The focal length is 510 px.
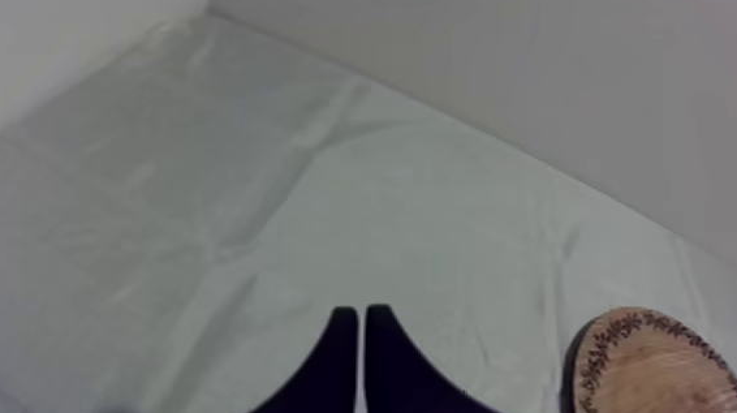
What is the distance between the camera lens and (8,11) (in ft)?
1.087

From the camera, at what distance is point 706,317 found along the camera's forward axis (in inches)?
20.70

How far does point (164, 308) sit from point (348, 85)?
15.97 inches

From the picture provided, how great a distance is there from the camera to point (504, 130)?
66.2cm

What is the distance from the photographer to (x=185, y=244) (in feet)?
1.198

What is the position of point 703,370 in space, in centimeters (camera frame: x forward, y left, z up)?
(42.8, -35.8, -17.5)

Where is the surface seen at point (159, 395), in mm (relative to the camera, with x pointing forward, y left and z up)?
(265, 123, -113)

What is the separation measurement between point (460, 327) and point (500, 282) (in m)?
0.079

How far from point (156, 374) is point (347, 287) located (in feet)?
0.531

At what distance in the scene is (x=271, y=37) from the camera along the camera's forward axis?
2.190 ft

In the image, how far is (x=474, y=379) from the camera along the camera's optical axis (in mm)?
355

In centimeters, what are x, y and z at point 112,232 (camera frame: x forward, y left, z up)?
(34.8, 19.4, -2.0)

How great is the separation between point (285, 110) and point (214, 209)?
18.7 centimetres

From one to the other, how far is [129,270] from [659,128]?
0.654 m

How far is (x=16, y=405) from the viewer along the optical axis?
220 mm

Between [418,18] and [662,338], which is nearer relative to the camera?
[662,338]

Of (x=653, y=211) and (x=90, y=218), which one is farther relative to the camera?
(x=653, y=211)

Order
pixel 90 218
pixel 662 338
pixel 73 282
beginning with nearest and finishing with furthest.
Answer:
pixel 73 282 < pixel 90 218 < pixel 662 338

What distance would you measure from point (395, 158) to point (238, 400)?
33.2cm

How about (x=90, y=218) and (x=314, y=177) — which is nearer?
(x=90, y=218)

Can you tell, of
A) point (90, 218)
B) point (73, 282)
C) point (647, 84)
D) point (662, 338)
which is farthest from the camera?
point (647, 84)

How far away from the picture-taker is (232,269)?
360 millimetres

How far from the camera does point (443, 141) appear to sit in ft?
2.000
